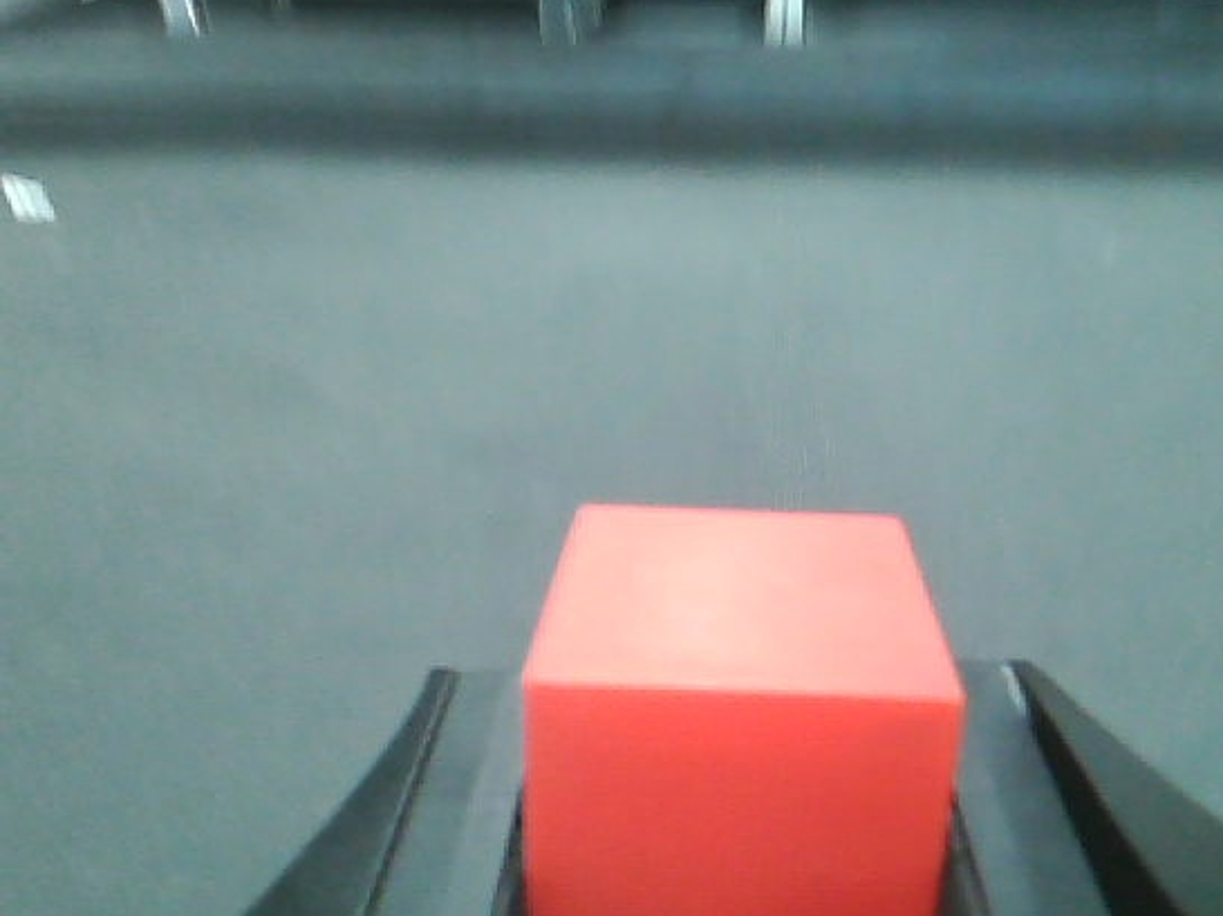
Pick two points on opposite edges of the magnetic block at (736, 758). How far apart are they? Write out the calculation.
Actual size ≈ 3.4 cm
Opposite edges: (525, 758), (957, 758)
Size in the image = 957 − 525 = 432 px
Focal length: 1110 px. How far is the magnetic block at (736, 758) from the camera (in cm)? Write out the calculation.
Depth = focal length × actual size / size in the image = 1110 × 3.4 / 432 = 8.7 cm
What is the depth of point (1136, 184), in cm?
86.2
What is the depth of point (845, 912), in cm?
9.0
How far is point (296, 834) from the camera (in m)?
0.358
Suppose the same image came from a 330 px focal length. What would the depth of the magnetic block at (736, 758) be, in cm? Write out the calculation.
Depth = focal length × actual size / size in the image = 330 × 3.4 / 432 = 2.6 cm
